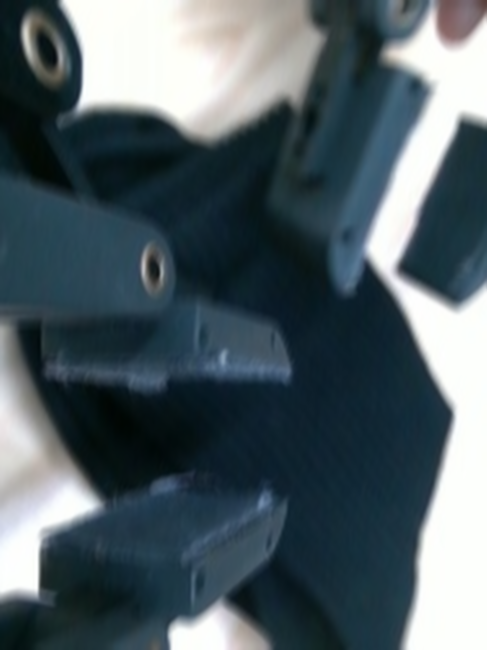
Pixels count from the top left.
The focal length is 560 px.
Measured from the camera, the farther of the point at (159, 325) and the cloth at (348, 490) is the cloth at (348, 490).
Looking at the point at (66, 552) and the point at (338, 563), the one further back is the point at (338, 563).
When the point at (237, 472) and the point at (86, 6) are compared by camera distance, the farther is the point at (86, 6).
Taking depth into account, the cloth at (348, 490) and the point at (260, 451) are 3.0 cm apart.
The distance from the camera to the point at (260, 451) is 12.8 cm.
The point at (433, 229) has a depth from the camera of 14.3 cm.
